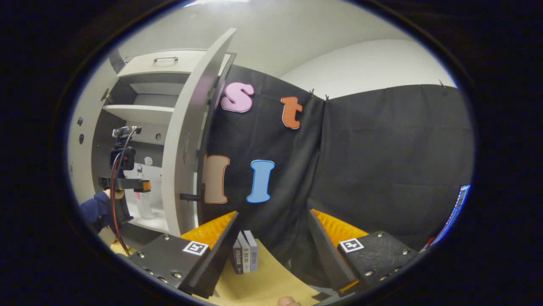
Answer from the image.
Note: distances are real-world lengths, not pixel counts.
| distance between the spot at pixel (273, 194) and the spot at pixel (281, 60) | 179.5cm |
| distance between the spot at pixel (326, 141) and the spot at pixel (187, 111) | 92.6cm |
| distance between the spot at pixel (261, 65) and the spot at pixel (368, 100) | 156.3cm |
| camera range to the spot at pixel (326, 141) | 91.3cm |
| range to the spot at pixel (272, 126) | 82.6cm |
| depth gap the spot at pixel (281, 60) vs the spot at pixel (187, 111) | 124.6cm |
| less depth (the spot at pixel (273, 194) vs the spot at pixel (261, 65)) | The spot at pixel (273, 194) |
| the spot at pixel (368, 100) depth from viewpoint | 63.6cm |
